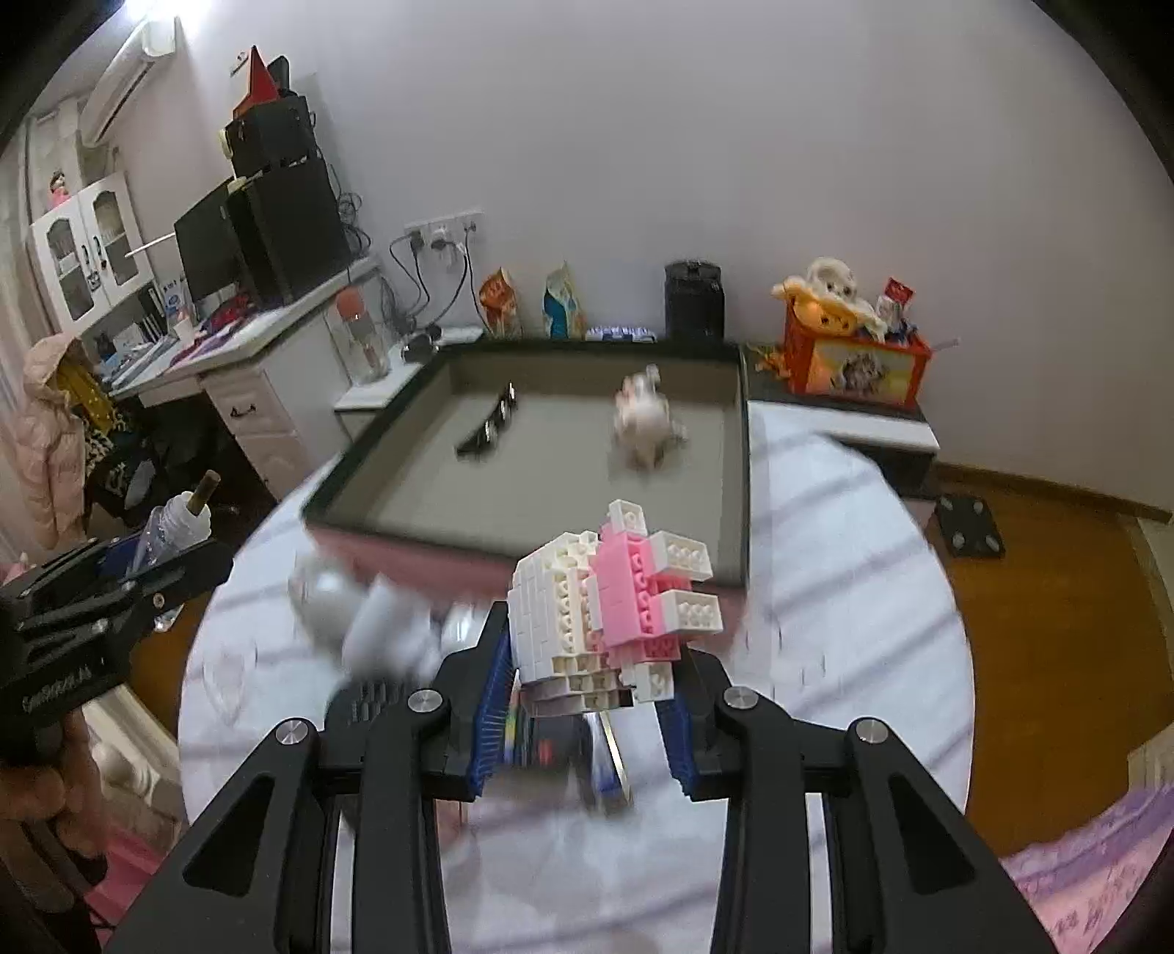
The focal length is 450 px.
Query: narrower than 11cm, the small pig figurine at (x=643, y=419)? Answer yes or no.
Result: Yes
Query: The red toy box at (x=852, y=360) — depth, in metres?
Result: 0.81m
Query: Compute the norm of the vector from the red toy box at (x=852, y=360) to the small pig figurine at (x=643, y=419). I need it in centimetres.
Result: 78cm
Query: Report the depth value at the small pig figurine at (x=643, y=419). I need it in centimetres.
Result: 31cm
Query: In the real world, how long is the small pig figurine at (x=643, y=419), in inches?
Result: 3in
